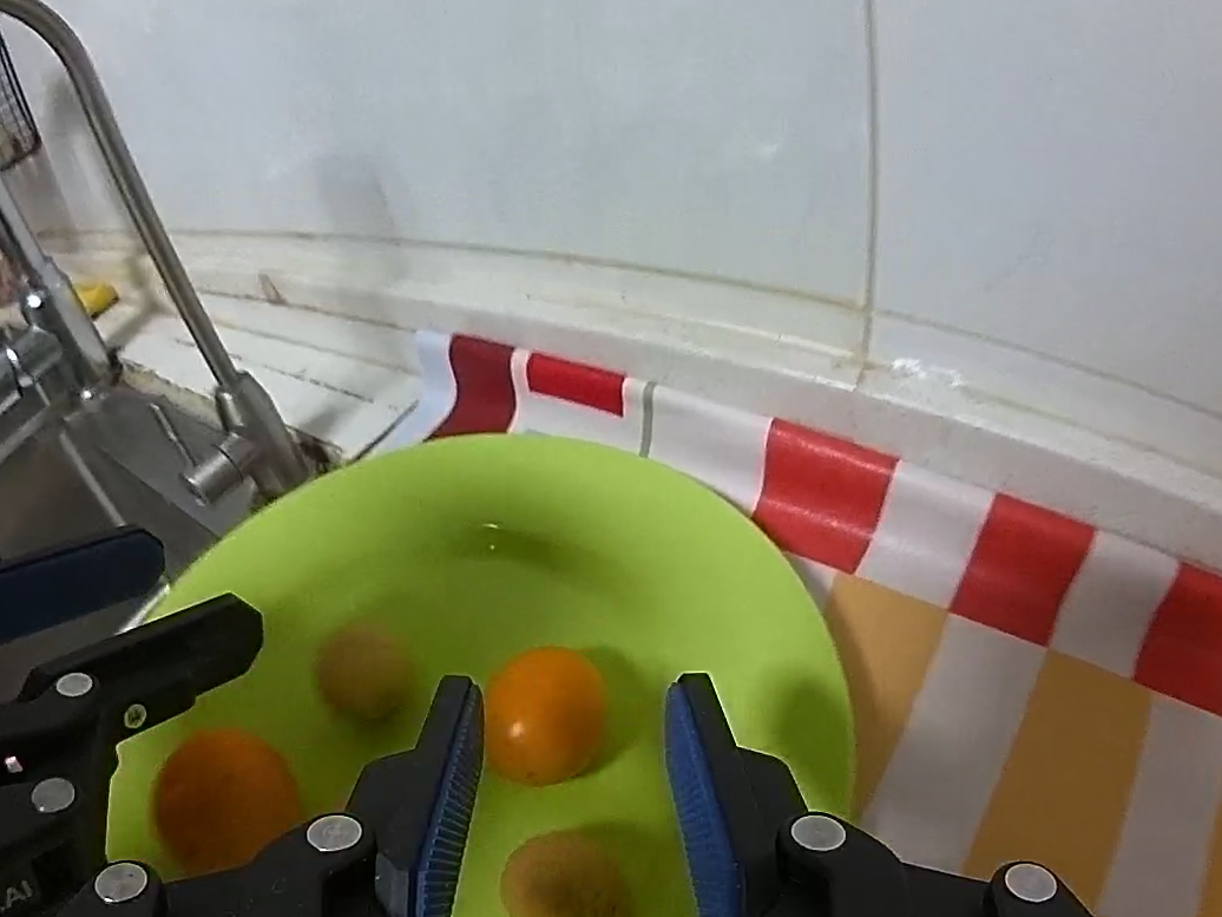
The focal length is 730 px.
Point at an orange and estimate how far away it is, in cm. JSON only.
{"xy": [546, 702], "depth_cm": 16.6}
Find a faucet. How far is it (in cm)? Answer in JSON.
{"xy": [61, 340], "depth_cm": 40.7}
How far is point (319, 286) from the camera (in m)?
0.335
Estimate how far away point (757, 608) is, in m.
0.185
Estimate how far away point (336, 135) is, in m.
0.273
